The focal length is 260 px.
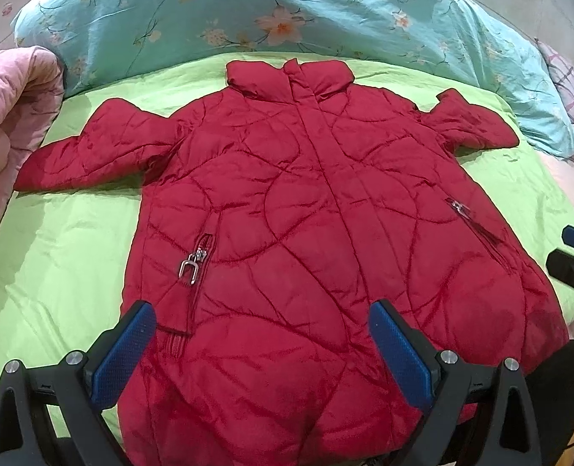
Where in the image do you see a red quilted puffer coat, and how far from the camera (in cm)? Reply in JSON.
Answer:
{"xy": [296, 255], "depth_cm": 26.4}

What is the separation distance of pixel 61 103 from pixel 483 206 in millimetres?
940

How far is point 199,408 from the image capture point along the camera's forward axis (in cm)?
16.5

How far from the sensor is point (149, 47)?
0.43 meters

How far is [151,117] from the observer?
312 millimetres

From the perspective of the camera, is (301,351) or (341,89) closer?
(301,351)

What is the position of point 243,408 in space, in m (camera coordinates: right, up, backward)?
(-0.031, -0.137, -0.168)

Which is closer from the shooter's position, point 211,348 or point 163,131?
point 211,348

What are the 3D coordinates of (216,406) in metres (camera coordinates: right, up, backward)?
(-0.052, -0.137, -0.168)

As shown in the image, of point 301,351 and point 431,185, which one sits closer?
point 301,351

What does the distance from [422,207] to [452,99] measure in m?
0.29

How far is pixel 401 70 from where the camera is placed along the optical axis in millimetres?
545

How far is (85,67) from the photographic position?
16.08 inches

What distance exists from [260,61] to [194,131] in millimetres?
261

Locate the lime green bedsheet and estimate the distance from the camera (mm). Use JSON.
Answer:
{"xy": [59, 255], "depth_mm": 269}

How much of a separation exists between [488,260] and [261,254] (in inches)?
9.88

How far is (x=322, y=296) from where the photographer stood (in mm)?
238

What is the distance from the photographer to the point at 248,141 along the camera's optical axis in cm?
35.5

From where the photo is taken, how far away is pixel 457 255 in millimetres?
236
